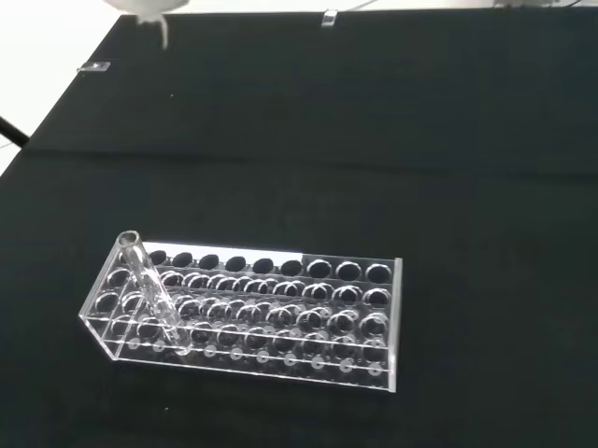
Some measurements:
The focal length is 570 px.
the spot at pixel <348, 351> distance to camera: 0.484 meters
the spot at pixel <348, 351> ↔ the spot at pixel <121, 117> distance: 0.454 meters
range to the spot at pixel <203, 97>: 0.756 meters
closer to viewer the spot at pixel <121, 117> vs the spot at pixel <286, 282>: the spot at pixel <286, 282>
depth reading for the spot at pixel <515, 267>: 0.530 meters
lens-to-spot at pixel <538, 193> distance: 0.586 meters
